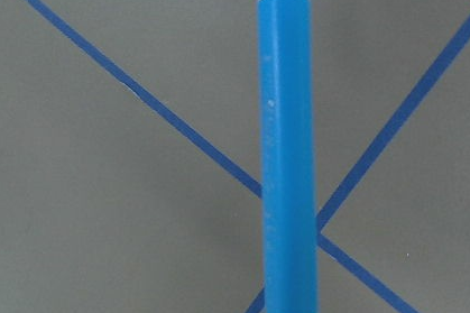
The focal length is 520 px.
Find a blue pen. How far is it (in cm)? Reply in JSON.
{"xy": [285, 6], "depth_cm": 17.0}
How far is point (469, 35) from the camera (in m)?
0.34
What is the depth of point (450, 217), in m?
0.38
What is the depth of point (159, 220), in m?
0.50
